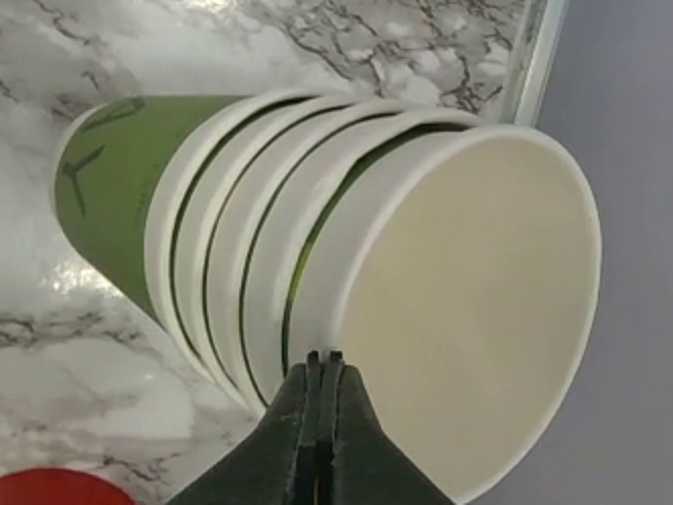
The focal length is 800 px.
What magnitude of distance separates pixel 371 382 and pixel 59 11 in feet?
0.716

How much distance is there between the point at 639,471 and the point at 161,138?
0.843 feet

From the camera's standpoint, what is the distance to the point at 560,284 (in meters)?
0.196

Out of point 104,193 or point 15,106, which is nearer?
point 104,193

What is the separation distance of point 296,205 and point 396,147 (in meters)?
0.023

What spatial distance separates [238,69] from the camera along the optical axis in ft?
1.161

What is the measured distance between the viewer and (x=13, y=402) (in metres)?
0.368

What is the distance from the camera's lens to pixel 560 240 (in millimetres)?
191

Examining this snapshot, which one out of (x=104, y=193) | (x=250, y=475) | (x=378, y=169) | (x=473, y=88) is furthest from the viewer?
(x=473, y=88)

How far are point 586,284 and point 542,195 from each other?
1.06 inches

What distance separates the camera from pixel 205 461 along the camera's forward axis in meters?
0.406

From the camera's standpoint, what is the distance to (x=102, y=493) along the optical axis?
383 millimetres

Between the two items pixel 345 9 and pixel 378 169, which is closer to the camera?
pixel 378 169

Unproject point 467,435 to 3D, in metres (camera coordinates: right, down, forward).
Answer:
(0.032, 0.045, 0.195)

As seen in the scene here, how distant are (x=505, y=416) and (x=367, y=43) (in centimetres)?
22.0

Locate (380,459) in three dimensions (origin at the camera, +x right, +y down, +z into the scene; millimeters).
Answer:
(5, 25, 94)

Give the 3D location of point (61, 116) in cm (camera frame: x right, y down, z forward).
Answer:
(-11.5, -5.7, 33.9)

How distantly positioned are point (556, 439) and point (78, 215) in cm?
26.7

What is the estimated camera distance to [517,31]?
0.388 metres

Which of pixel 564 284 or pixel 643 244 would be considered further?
pixel 643 244

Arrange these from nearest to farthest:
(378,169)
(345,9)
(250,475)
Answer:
(250,475) < (378,169) < (345,9)

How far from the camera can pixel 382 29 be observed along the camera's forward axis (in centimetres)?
36.7

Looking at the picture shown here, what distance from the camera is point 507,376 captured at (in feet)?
0.660
